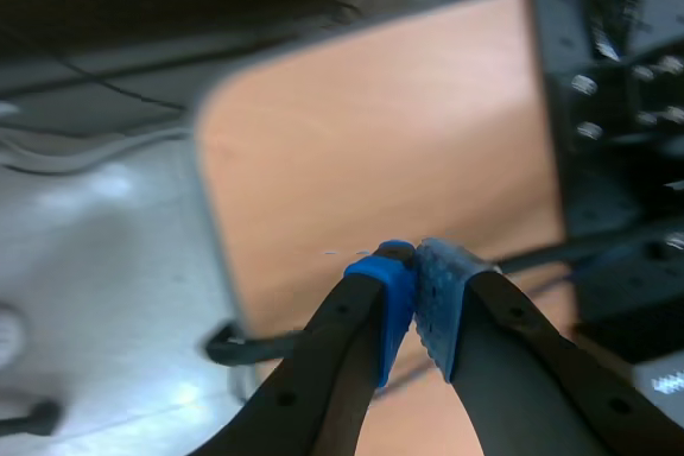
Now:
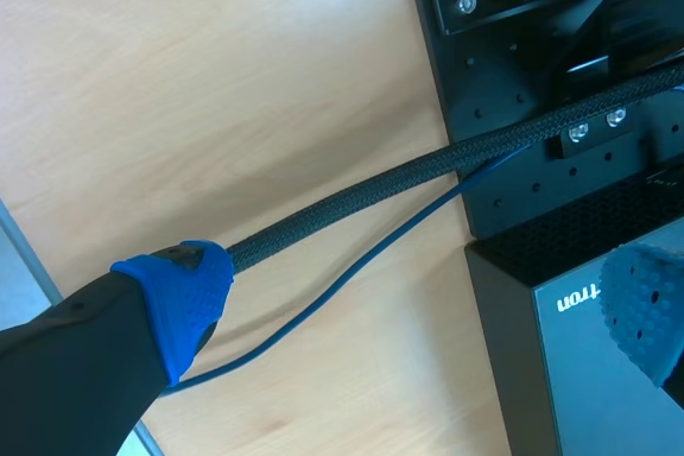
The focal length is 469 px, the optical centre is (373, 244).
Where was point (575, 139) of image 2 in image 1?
[679, 246]
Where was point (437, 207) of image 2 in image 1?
[551, 290]
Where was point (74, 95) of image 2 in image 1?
[290, 171]
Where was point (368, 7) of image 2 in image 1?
[511, 126]
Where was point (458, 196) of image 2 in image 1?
[571, 283]
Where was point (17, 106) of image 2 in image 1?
[251, 175]
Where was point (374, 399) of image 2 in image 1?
out of view
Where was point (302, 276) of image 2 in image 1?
hidden
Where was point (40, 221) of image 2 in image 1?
[245, 260]
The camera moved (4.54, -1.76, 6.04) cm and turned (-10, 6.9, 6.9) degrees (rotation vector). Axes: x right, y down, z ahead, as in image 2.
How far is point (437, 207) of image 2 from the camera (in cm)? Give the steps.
Same point in image 1: (551, 290)
Lens distortion: small
With the camera's turn undone = (551, 290) rotated by (10, -6.9, -6.9) degrees = (488, 190)
Parallax in x = 488 - 437 = 51 px
Pixels from centre = 488 - 373 = 115 px
Depth = (focal length * move right - pixels from centre * move ahead) / parallax = (469 * 4.54 - 115 * 6.04) / 51 = (2129.26 - 694.6) / 51 = 1434.66 / 51 = 28.1 cm
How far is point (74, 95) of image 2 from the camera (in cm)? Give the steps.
Same point in image 1: (290, 171)
Lens distortion: small
With the camera's turn undone = (290, 171) rotated by (10, -6.9, -6.9) degrees = (211, 95)
Parallax in x = 211 - 74 = 137 px
Pixels from centre = 211 - 373 = -162 px
Depth = (focal length * move right - pixels from centre * move ahead) / parallax = (469 * 4.54 - (-162) * 6.04) / 137 = (2129.26 - (-978.48)) / 137 = 3107.74 / 137 = 22.7 cm
